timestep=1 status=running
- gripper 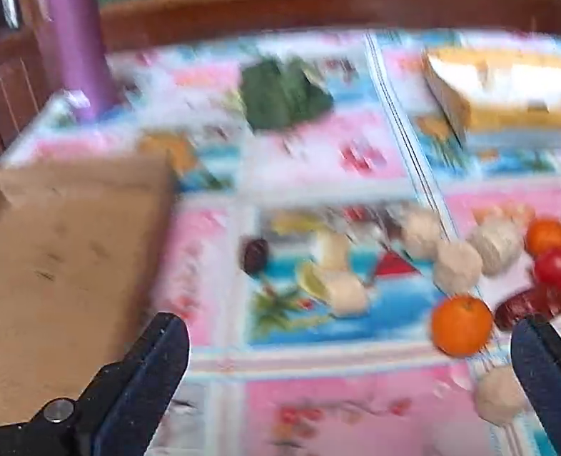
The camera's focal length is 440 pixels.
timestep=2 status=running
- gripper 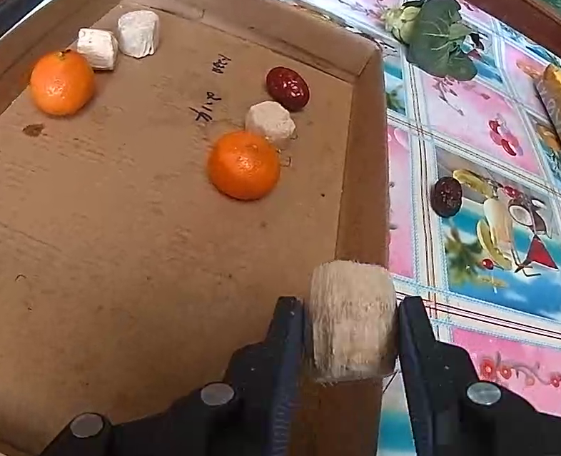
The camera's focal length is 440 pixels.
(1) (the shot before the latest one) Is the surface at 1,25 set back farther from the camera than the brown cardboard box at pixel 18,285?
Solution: yes
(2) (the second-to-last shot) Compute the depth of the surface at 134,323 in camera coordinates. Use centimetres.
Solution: Somewhere near 25.2 cm.
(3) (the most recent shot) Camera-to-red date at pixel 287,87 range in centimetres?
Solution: Depth: 25.8 cm.
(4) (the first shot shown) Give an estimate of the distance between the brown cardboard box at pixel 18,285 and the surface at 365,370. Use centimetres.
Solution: Just about 25.9 cm.
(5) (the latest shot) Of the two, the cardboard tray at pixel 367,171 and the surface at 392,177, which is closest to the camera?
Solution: The cardboard tray at pixel 367,171 sits closer.
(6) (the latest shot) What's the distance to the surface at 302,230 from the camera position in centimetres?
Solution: Approximately 21.9 cm.
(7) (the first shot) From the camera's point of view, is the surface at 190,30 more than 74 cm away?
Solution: yes
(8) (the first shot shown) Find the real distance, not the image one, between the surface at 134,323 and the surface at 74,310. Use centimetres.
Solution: About 5.7 cm.
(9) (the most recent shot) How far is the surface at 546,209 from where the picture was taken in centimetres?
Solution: Its depth is about 31.7 cm.
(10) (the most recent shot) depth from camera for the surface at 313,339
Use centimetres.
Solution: Depth: 11.2 cm.
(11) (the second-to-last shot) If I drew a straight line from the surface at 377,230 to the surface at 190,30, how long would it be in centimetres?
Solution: 116.4 cm or so.
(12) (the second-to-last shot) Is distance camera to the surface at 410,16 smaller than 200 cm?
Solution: yes
